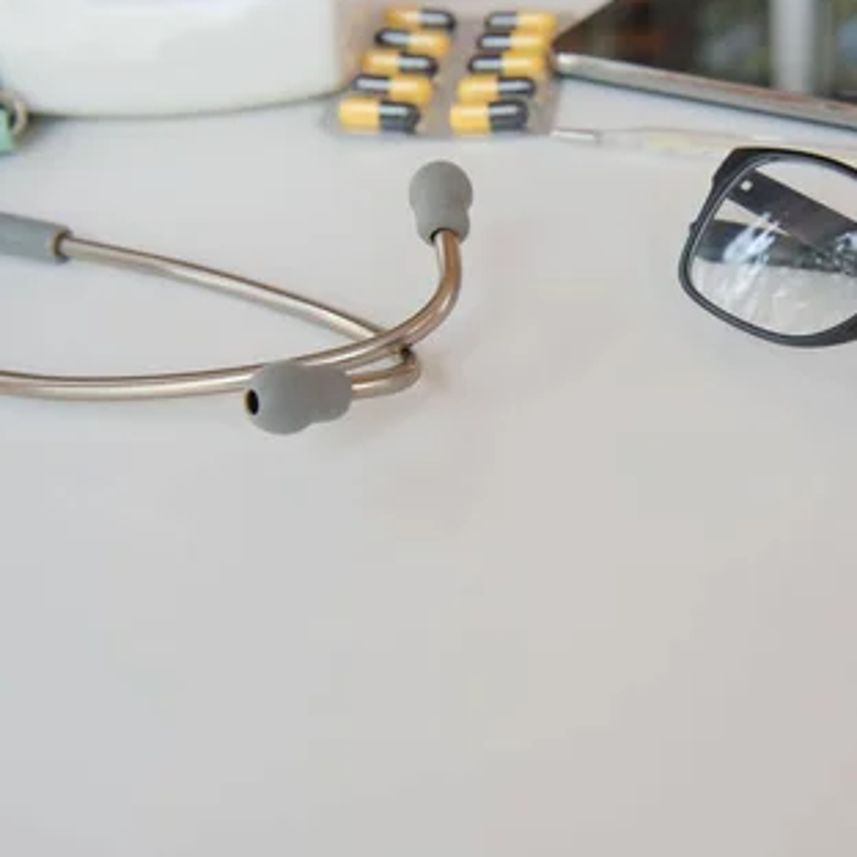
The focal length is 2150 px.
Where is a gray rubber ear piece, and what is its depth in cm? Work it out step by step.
Location: (298, 396)
Opposite edges: (245, 402), (352, 391)
Size in pixels = √((352 - 245)² + (402 - 391)²) = 108 px
Real size ≈ 2.2 cm
Distance from the camera = focal length · real size / size in pixels = 2150 · 2.2 / 108 = 43.8 cm
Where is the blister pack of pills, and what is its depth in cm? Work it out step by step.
Location: (454, 75)
Opposite edges: (339, 94), (547, 64)
Size in pixels = √((547 - 339)² + (94 - 64)²) = 210 px
Real size ≈ 5.5 cm
Distance from the camera = focal length · real size / size in pixels = 2150 · 5.5 / 210 = 56.3 cm
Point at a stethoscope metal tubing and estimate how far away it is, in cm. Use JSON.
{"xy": [237, 374], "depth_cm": 44.4}
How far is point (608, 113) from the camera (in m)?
0.554
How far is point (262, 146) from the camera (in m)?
0.544
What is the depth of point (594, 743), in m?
0.396
